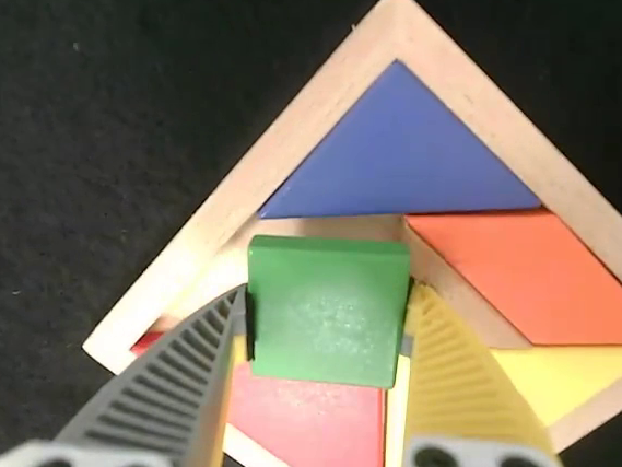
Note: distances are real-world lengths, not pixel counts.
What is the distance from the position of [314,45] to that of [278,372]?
78 mm

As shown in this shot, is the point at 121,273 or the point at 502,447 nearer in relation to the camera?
the point at 502,447

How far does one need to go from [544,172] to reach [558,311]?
0.123 ft

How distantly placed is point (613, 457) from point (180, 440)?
0.437ft

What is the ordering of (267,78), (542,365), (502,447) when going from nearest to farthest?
1. (502,447)
2. (267,78)
3. (542,365)

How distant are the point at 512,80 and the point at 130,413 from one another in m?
0.101

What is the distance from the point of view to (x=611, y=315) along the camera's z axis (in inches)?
5.04

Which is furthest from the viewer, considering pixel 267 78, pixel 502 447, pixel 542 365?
pixel 542 365

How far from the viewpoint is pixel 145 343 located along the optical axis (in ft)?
0.439

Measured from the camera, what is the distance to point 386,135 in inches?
4.43

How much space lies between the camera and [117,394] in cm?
8.7

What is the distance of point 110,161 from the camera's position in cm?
11.9

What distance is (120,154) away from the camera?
118 millimetres

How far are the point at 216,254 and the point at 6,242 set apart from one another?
55 mm

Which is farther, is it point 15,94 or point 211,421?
point 15,94

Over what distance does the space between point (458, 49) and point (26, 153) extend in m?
0.102

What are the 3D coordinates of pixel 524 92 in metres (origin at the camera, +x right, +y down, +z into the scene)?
(0.047, -0.031, 0.111)

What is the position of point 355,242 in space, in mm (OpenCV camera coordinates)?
(10, 2, 114)

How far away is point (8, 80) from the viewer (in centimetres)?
11.2

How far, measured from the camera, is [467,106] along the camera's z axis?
0.357 ft

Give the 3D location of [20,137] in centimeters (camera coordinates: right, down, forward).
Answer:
(-7.0, -2.3, 11.7)

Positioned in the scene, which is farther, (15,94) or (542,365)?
(542,365)

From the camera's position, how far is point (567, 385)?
136 mm
